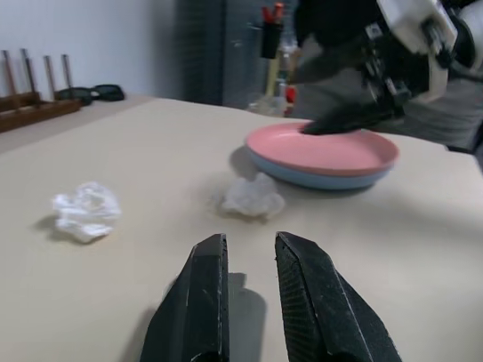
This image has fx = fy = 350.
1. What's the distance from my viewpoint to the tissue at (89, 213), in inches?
It's about 12.3 inches away.
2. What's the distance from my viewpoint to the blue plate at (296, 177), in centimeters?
Depth: 40.1 centimeters.
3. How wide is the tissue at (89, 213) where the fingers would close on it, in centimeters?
Best guess: 5.5 centimeters.
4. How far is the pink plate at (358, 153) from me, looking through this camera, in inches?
Roughly 20.0 inches from the viewpoint.
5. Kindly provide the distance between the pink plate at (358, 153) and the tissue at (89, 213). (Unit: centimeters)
They're about 38.1 centimeters apart.
